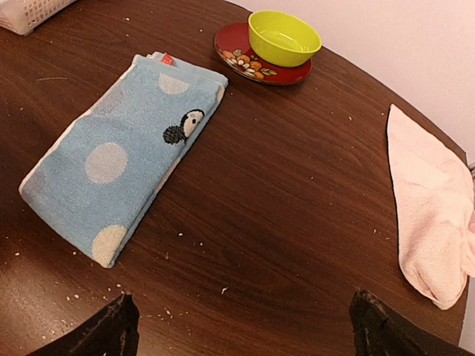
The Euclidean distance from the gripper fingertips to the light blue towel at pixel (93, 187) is 7.7 in.
